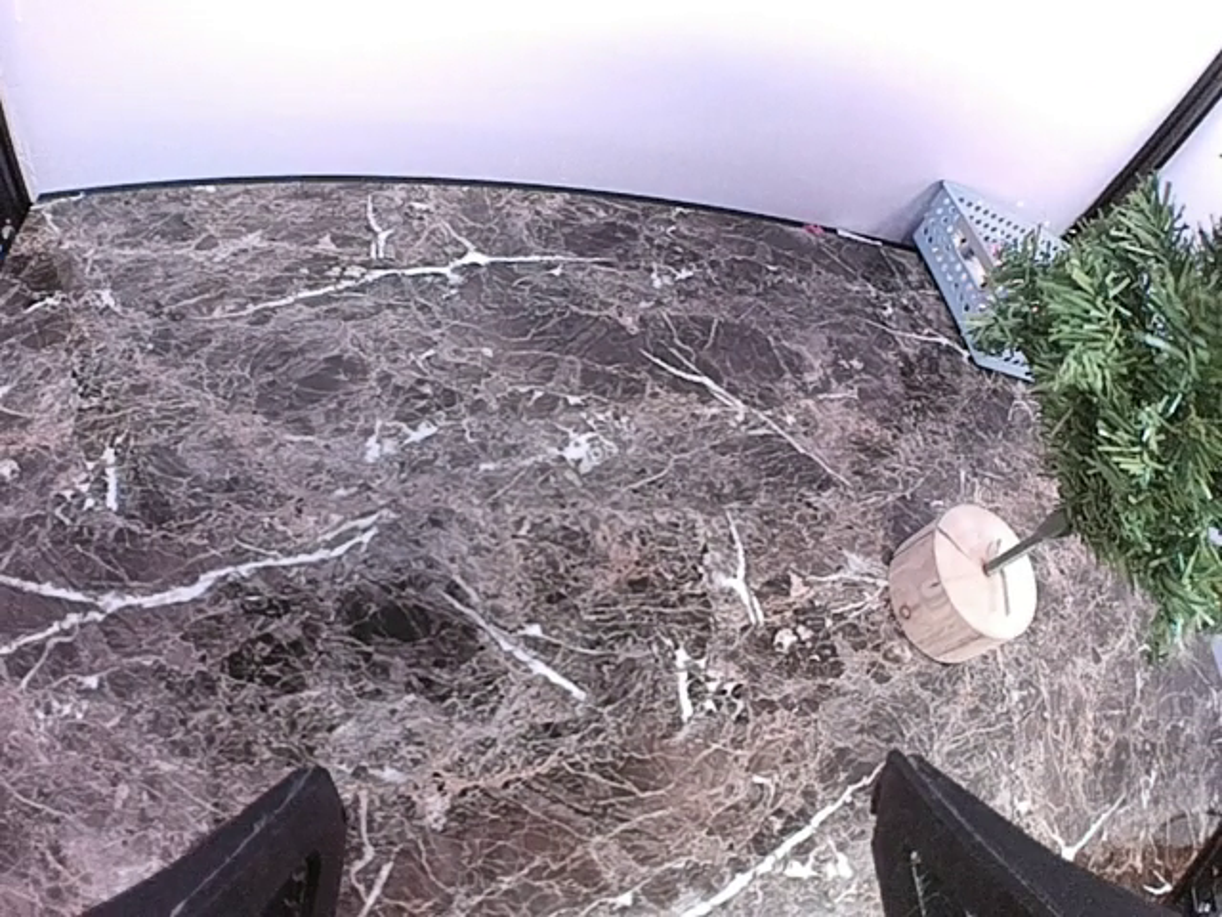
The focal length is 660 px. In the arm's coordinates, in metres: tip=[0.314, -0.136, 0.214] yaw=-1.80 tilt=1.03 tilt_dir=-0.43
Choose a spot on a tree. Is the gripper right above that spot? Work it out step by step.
Tree: at (1129, 383)
Spot straight below the gripper: (461, 826)
Error right in the picture ≈ 0.204 m
Error up in the picture ≈ 0.123 m
Picture right, in the arm's axes = (cos(yaw), sin(yaw)) = (cos(-1.80), sin(-1.80)) = (-0.227, -0.974)
Picture up, in the arm's axes = (-sin(yaw), cos(yaw)) = (0.974, -0.227)
Move = error right · picture right + error up · picture up = 0.204 · (-0.227, -0.974) + 0.123 · (0.974, -0.227) = (0.073, -0.227) m
New position = tip + move = (0.314, -0.136) + (0.073, -0.227) = (0.387, -0.363) m
Length of the move = √(0.073² + (-0.227)²) = 0.238 m
Lined up (within 0.02 m)? 0.238 ≥ 0.02, so no
